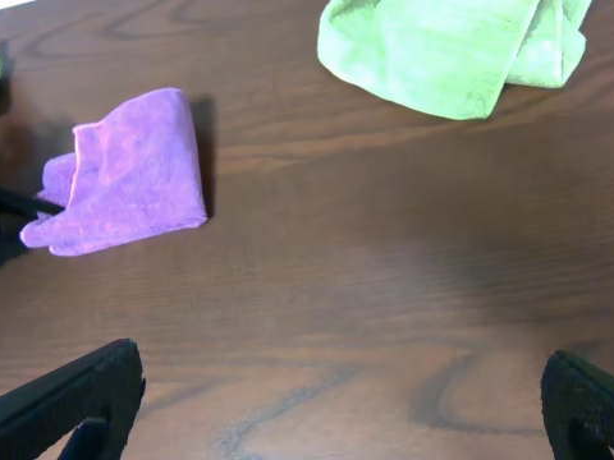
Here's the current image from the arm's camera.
- closer to camera: the spot at <571, 130> or the spot at <170, 132>?
= spot at <571, 130>
- Check the photo: how much farther is the cloth at <133, 173> than the spot at <603, 408>? Answer in cm. Digits only.
= 30.2
- 90 centimetres — is the spot at <236, 64> closer than that to the camera? Write 1 for yes and 0 for no.
= 1
- The spot at <184, 145> is how far from the camera? Answer in cm. Digits only.
= 37.8
- Are the camera and the spot at <376, 363> more than 50 centimetres apart? Write 1 for yes and 0 for no.
= 0
- How far is the spot at <475, 206> from me, looking through this camera? Answer in cm. Digits only.
= 31.2
